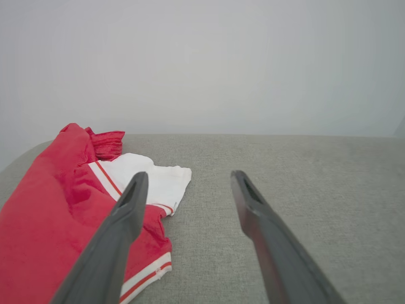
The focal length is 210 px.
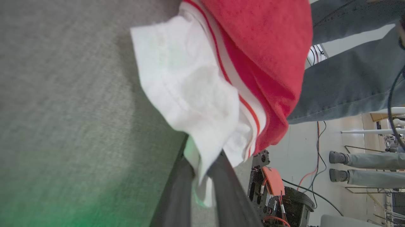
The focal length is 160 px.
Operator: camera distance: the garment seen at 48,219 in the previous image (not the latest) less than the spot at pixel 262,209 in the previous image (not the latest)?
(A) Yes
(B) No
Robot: B
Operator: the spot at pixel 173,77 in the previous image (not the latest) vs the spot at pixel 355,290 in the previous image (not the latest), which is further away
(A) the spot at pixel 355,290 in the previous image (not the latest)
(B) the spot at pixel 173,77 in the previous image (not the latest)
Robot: B
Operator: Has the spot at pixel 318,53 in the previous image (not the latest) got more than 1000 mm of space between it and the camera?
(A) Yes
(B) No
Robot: B
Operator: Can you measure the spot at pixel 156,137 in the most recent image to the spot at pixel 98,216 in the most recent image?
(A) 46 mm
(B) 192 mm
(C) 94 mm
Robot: A
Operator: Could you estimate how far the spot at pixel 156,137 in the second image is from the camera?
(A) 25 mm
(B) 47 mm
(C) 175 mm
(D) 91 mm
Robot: D
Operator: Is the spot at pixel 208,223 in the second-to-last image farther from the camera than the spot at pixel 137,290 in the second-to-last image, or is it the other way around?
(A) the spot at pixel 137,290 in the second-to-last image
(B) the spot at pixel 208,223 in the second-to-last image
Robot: B
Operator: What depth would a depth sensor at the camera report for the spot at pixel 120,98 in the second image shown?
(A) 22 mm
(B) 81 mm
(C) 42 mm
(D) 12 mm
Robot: B
